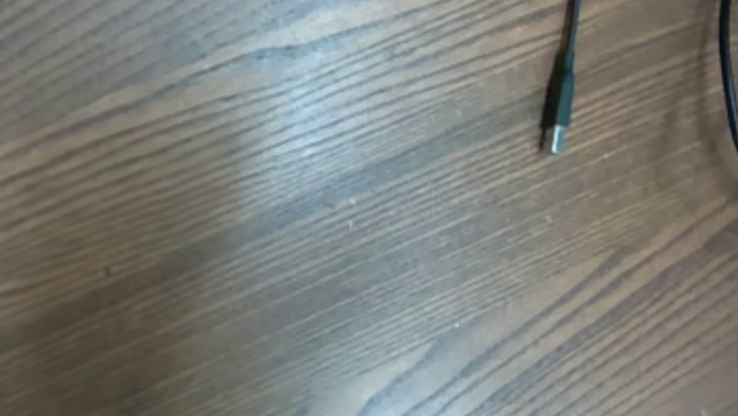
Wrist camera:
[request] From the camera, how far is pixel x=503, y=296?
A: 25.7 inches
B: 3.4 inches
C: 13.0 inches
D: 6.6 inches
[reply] C
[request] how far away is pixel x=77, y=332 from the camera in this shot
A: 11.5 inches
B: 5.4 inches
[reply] A
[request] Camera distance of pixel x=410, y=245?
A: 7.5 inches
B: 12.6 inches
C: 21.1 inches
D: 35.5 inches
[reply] B
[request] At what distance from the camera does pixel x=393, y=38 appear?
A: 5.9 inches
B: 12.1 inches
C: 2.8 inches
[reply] B
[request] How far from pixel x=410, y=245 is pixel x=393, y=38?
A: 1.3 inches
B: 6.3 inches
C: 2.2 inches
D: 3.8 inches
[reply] D
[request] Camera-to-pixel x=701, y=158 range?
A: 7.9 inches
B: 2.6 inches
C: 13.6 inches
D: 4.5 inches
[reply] C
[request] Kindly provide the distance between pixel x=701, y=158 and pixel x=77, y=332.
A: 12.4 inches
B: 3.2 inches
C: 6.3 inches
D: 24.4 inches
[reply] A
